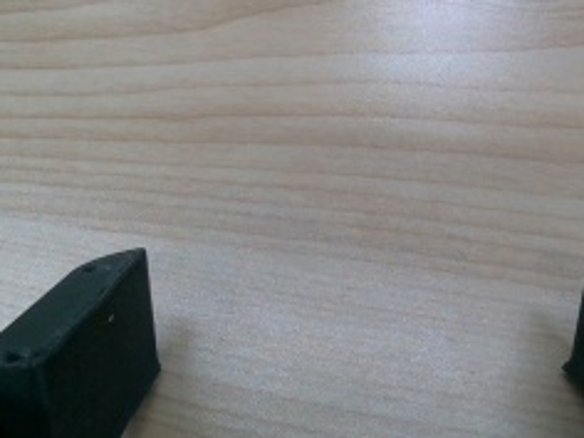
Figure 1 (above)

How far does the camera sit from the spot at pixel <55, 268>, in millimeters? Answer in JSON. {"answer_mm": 114}
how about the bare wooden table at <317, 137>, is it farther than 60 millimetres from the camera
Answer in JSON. {"answer": true}
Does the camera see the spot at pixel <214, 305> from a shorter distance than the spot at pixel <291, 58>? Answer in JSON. {"answer": true}
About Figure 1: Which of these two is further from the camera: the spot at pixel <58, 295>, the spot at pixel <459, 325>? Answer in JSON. {"answer": "spot at pixel <459, 325>"}
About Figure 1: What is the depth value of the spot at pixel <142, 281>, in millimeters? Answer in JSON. {"answer_mm": 87}
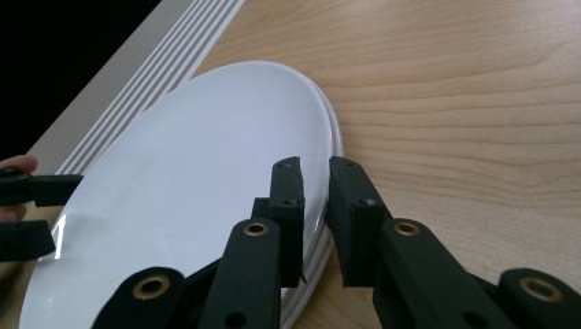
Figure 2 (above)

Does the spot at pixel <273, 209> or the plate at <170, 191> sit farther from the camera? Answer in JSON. {"answer": "plate at <170, 191>"}
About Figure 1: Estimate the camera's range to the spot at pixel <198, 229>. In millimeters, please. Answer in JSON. {"answer_mm": 118}
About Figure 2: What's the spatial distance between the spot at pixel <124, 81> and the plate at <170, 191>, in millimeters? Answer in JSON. {"answer_mm": 283}
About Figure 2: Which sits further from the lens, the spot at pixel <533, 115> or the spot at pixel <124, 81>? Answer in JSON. {"answer": "spot at pixel <124, 81>"}
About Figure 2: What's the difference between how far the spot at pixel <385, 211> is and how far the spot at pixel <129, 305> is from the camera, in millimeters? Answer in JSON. {"answer_mm": 25}
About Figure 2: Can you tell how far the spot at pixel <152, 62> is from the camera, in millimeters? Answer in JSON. {"answer_mm": 398}
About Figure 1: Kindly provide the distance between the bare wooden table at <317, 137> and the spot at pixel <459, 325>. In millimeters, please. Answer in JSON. {"answer_mm": 55}
